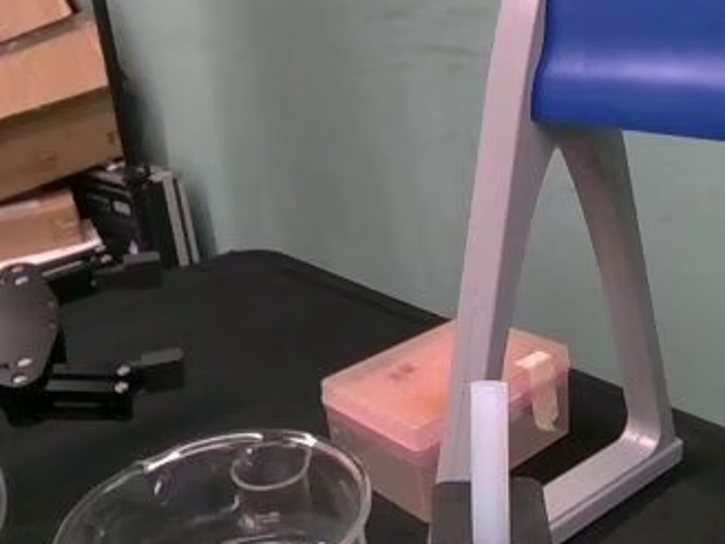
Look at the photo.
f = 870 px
**Question:** Let me know the depth of the surface at (668, 7). Answer in mm. No need to be exact.
**Answer:** ~290 millimetres.

**Question:** How far is the surface at (376, 421) away from the surface at (284, 40), in mm? No need to be exact.
**Answer:** ~962 millimetres.

**Question:** Estimate the camera's range to the surface at (306, 304). Answer in mm. No need to be exact.
**Answer:** ~734 millimetres.

**Question:** I want the one farther from the camera, the surface at (129, 443) or the surface at (516, 16).
**Answer:** The surface at (129, 443).

